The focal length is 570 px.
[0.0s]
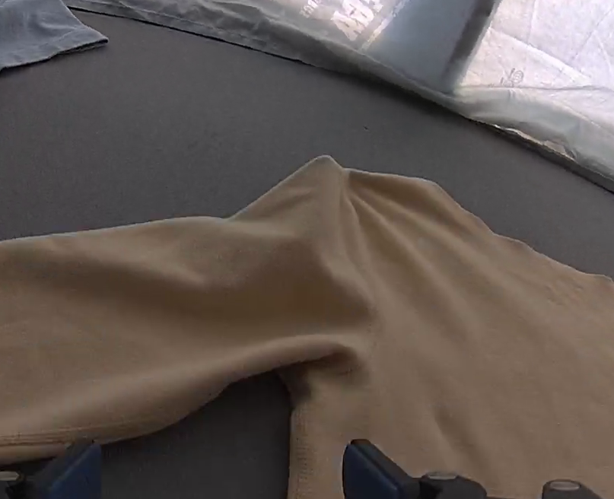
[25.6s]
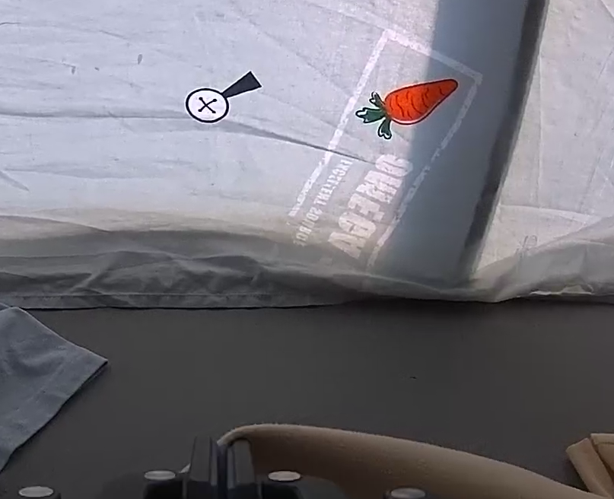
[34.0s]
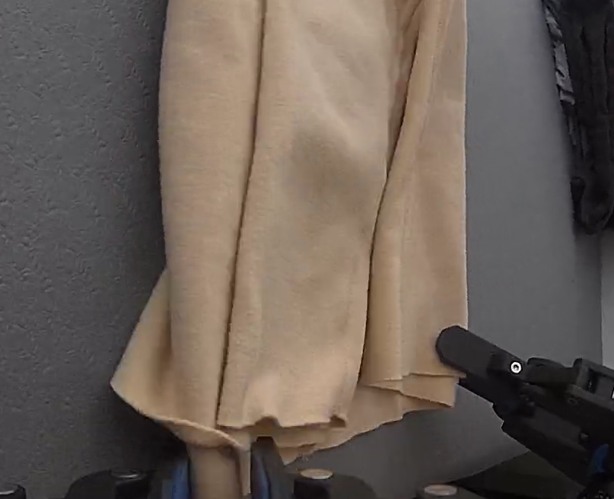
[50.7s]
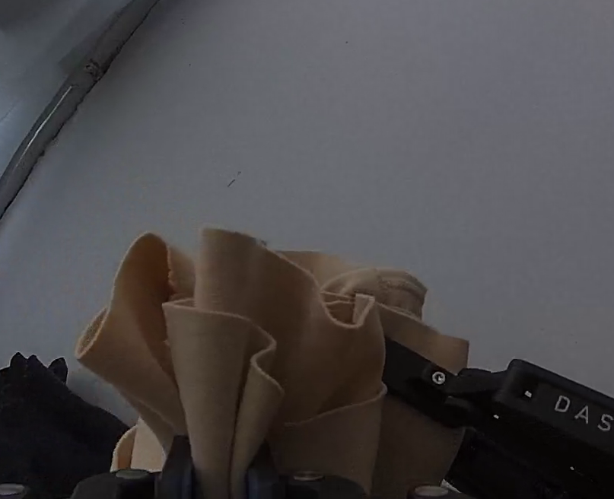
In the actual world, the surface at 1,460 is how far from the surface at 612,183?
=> 0.475 meters
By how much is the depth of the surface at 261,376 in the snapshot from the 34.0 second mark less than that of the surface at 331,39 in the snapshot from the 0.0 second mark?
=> 0.336 meters
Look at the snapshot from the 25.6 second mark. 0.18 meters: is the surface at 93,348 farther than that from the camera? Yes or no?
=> yes
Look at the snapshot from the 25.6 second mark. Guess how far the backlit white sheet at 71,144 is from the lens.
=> 0.372 meters
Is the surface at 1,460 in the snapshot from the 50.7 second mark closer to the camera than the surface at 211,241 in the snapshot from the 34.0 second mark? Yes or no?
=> no
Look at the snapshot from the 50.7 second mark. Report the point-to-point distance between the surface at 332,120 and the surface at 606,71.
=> 0.243 meters
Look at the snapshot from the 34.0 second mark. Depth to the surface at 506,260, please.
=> 0.405 meters
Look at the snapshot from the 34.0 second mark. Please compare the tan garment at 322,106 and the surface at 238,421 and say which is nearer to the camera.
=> the surface at 238,421
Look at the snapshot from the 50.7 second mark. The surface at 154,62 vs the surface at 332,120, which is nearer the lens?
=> the surface at 332,120
